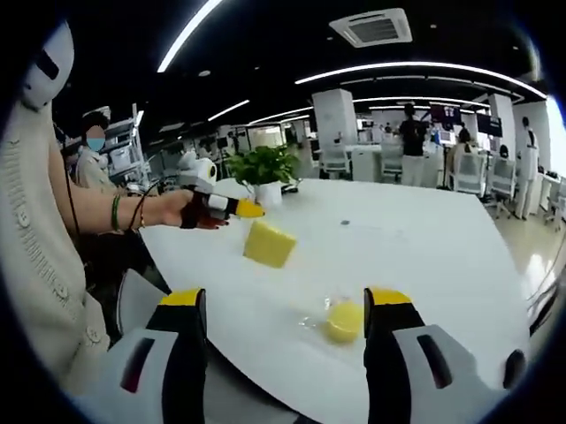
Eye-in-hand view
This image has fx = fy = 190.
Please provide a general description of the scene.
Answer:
The photo shows a large, open indoor workspace with a dark ceiling and long strip lights. In the foreground, gripper jaws extend over a pale table holding a few objects, while a person on the left reaches out with a handheld device. Other people, desks and chairs are visible in the background.
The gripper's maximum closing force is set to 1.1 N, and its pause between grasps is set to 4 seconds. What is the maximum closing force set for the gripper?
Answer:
The maximum closing force is set to 1.1 N.
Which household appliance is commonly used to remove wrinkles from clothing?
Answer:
A clothes iron.
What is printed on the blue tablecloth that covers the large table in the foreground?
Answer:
There is no blue tablecloth on the large table, which has a plain white surface.
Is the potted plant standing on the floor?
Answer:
No, it is not.
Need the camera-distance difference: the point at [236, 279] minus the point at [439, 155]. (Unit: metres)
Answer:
approximately -1.77m
